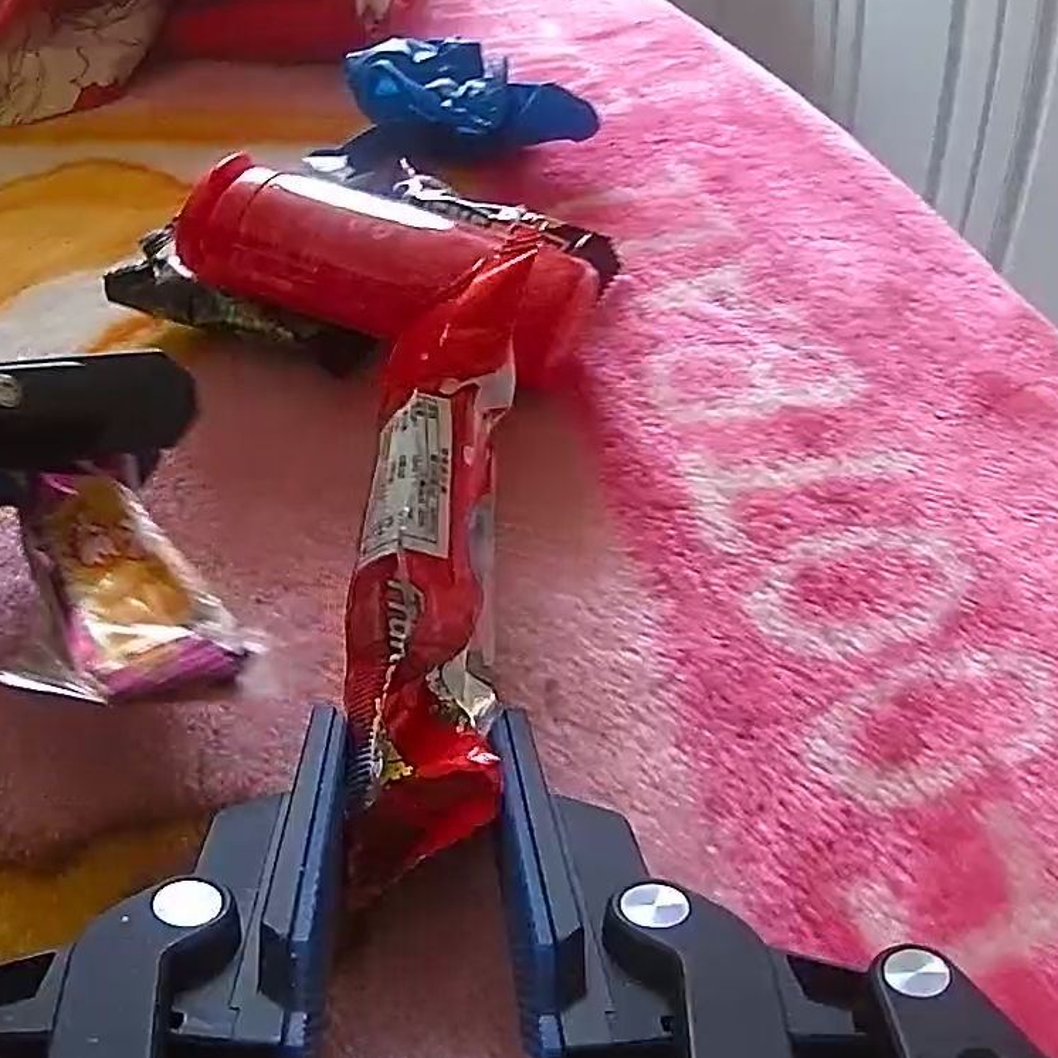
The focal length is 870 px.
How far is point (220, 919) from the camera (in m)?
0.07
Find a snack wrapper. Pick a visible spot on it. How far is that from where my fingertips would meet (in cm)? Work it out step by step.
Where the fingertips would meet: at (427, 764), depth ~ 12.9 cm
Snack wrapper: at (421, 691), depth ~ 11.3 cm
Forward = object depth - fingertip depth = 11.3 - 12.9 = -1.6 cm
Right of the fingertips ~ -0.1 cm
Down from the fingertips ~ -1.4 cm
Straight-line distance = sqrt(forward**2 + right**2 + down**2) = sqrt((-1.6)**2 + (-0.1)**2 + (-1.4)**2) = 2.1 cm
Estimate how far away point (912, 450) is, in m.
0.16
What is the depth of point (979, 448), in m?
0.16
